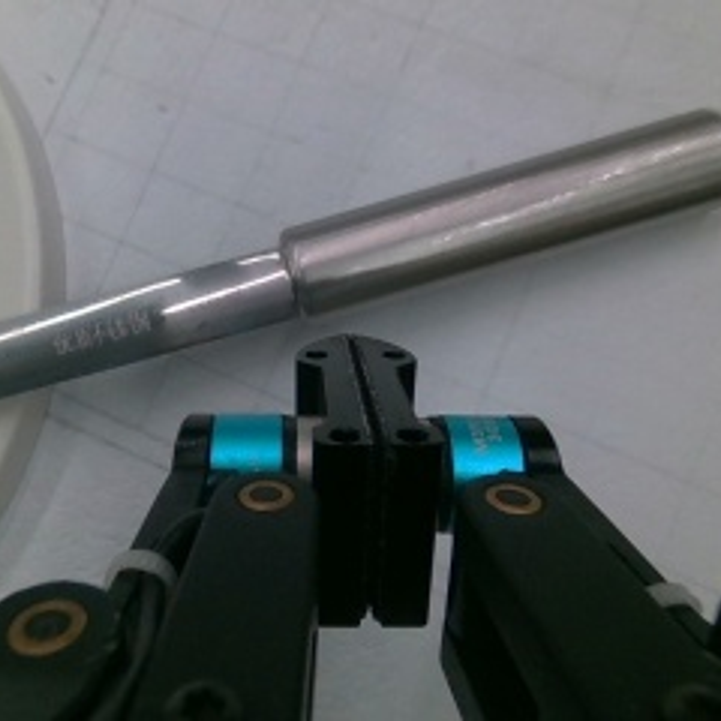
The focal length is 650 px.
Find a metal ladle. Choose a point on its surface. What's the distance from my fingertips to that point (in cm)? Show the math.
Where the fingertips would meet: pixel (341, 403), depth: about 11.4 cm
Metal ladle: pixel (250, 295), depth: about 14.2 cm
Ahead = object depth - fingertip depth = 14.2 - 11.4 = 2.8 cm
Right of the fingertips: about -1.7 cm
Down from the fingertips: about -2.1 cm
Total distance = sqrt(ahead^2 + right^2 + down^2) = sqrt(2.8^2 + (-1.7)^2 + (-2.1)^2) = 3.9 cm
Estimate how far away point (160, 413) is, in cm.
15.7
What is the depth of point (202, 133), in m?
0.165
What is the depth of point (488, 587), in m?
0.063
